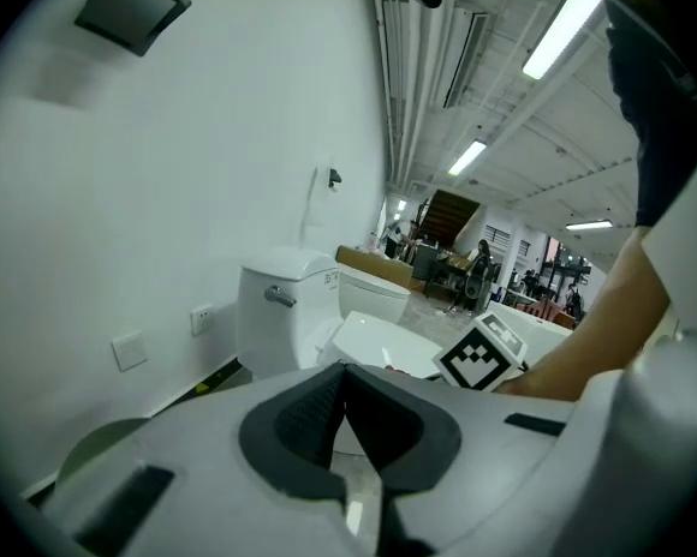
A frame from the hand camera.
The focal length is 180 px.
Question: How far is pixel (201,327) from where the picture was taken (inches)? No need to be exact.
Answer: I'd estimate 20 in.

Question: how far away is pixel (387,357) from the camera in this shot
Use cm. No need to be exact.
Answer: Approximately 47 cm.

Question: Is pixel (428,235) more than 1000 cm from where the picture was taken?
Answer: No.

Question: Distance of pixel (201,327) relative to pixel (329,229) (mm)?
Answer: Around 1195 mm, point to point.

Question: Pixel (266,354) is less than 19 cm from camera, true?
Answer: No.

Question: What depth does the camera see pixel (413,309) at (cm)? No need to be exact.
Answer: The camera is 276 cm from pixel (413,309).

